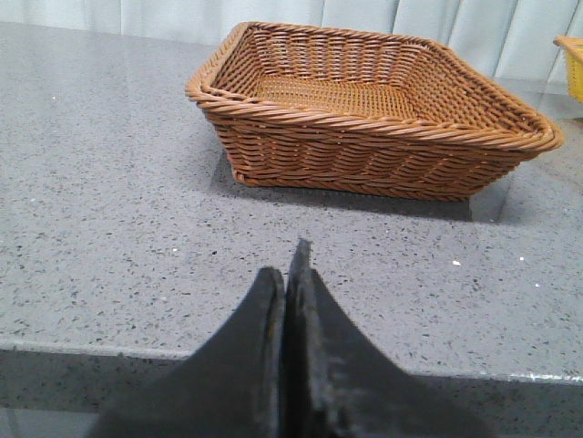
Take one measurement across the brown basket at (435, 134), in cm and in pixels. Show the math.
Real size ~ 23.0 cm
Edges: (190, 98), (555, 127)
Apparent size = sqrt((555 - 190)**2 + (127 - 98)**2) = 366 px
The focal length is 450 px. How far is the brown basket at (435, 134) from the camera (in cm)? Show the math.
Depth = focal length * real size / apparent size = 450 * 23.0 / 366 = 28.3 cm
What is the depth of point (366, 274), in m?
0.24
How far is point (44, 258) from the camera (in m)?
0.22
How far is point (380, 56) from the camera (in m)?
0.55
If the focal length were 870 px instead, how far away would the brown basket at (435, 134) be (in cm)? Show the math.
Depth = focal length * real size / apparent size = 870 * 23.0 / 366 = 54.7 cm
